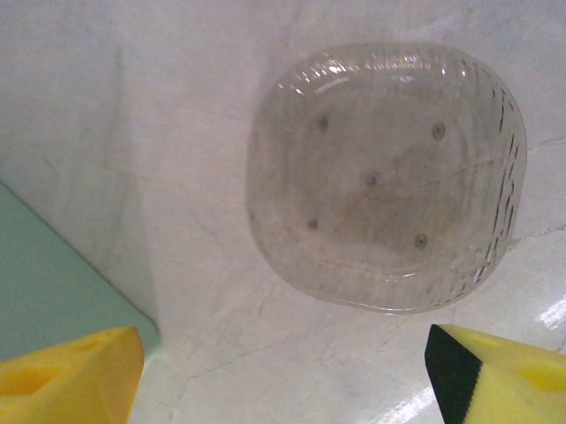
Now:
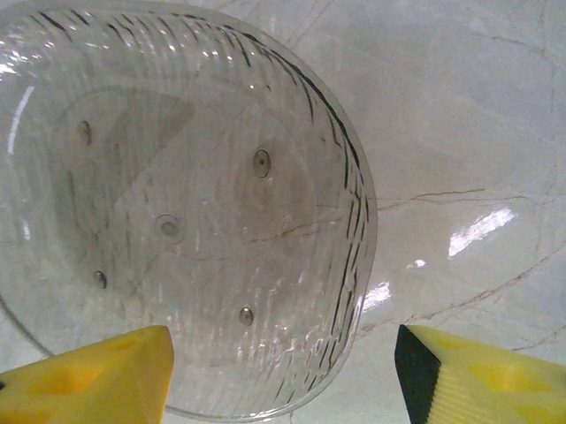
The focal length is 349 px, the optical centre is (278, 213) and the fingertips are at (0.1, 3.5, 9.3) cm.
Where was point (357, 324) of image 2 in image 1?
[507, 240]
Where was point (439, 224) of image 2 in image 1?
[562, 159]
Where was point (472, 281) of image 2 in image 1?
out of view
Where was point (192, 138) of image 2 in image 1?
[391, 120]
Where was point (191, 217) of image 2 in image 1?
[384, 171]
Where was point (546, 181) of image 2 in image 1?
out of view
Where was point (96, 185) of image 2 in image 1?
[322, 157]
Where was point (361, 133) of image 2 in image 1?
[515, 97]
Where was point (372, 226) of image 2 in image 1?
[521, 163]
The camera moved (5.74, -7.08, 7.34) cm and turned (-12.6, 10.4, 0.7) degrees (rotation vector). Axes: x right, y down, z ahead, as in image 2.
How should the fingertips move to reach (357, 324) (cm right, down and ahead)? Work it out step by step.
Match in image 1: (507, 240)
Lens distortion: small
With the camera's turn undone = (507, 240) rotated by (12.6, -10.4, -0.7) degrees = (426, 162)
Parallax in y = 162 - 324 = -162 px
Pixels from centre = 162 - 213 = -51 px
Depth = (focal length * move down - pixels from centre * move ahead) / parallax = (349 * (-7.08) - (-51) * 7.34) / (-162) = (-2470.92 - (-374.34)) / (-162) = -2096.58 / (-162) = 12.9 cm
Right of the camera = (x - centre x) * depth / focal length = (357 - 278) * 12.9 / 349 = 2.9 cm
Down from the camera = (y - centre y) * depth / focal length = (324 - 213) * 12.9 / 349 = 4.1 cm
Offset = (right, down, depth) - fingertips = (2.9, 4.1, 12.9) - (0.1, 3.5, 9.3) = (2.8, 0.6, 3.6) cm
If I closed now, would that point be between the fingertips? no
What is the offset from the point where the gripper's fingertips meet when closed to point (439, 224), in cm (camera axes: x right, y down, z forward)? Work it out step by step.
Match in image 1: (562, 159)
Lens distortion: small
With the camera's turn undone = (562, 159) rotated by (12.6, -10.4, -0.7) degrees = (481, 85)
Parallax in y = 85 - 224 = -139 px
Pixels from centre = 85 - 213 = -128 px
Depth = (focal length * move down - pixels from centre * move ahead) / parallax = (349 * (-7.08) - (-128) * 7.34) / (-139) = (-2470.92 - (-939.52)) / (-139) = -1531.4 / (-139) = 11.0 cm
Right of the camera = (x - centre x) * depth / focal length = (439 - 278) * 11.0 / 349 = 5.1 cm
Down from the camera = (y - centre y) * depth / focal length = (224 - 213) * 11.0 / 349 = 0.3 cm
Offset = (right, down, depth) - fingertips = (5.1, 0.3, 11.0) - (0.1, 3.5, 9.3) = (5.0, -3.2, 1.7) cm
If I closed now, would that point be between the fingertips? no
